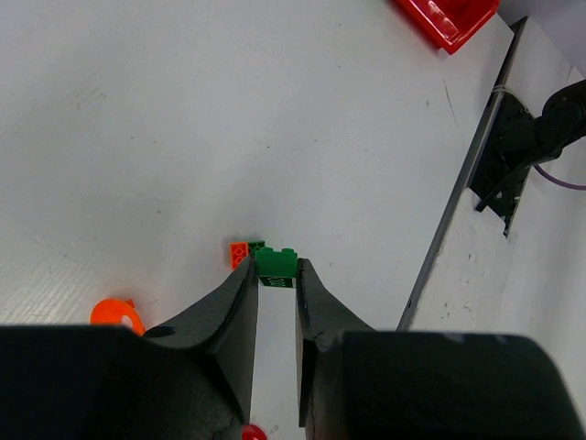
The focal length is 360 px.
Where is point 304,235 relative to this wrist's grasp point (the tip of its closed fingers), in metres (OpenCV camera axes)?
(0.019, -0.004, 0.223)

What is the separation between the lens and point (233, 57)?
37.1 cm

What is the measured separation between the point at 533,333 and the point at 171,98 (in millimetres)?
573

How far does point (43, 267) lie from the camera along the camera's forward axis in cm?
27.2

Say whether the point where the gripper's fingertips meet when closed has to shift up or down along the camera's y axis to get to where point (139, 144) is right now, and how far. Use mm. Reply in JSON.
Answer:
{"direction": "up", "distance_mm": 87}

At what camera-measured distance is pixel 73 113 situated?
0.978ft

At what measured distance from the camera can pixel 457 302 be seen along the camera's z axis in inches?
17.48

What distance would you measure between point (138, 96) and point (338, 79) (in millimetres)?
227

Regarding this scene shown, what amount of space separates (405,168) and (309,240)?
16.9 cm

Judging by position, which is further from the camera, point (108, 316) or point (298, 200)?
point (298, 200)

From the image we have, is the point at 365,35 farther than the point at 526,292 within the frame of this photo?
No

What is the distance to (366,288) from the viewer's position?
395mm

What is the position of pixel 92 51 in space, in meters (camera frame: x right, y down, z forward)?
(-0.176, -0.150, 0.312)

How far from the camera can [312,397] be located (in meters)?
0.030

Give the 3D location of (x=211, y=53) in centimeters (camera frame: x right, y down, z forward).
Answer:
(-8.1, -17.1, 36.1)

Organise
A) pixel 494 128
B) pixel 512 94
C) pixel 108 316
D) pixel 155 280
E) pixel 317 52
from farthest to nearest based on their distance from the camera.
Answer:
pixel 512 94 → pixel 494 128 → pixel 317 52 → pixel 155 280 → pixel 108 316

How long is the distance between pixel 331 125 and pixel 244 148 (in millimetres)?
113

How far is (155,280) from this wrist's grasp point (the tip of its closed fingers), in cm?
19.3

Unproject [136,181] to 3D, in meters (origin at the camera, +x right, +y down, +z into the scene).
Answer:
(-0.135, -0.036, 0.311)

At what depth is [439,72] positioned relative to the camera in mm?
508

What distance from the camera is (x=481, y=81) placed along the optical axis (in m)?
0.548

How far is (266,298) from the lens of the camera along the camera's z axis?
98mm

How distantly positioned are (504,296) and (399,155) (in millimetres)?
255

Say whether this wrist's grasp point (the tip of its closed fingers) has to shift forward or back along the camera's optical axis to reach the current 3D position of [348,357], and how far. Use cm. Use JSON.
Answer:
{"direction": "back", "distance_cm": 11.6}

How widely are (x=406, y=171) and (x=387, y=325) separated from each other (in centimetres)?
18.9

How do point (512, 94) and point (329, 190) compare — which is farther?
point (512, 94)

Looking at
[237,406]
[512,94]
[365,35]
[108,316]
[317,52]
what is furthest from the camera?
[512,94]
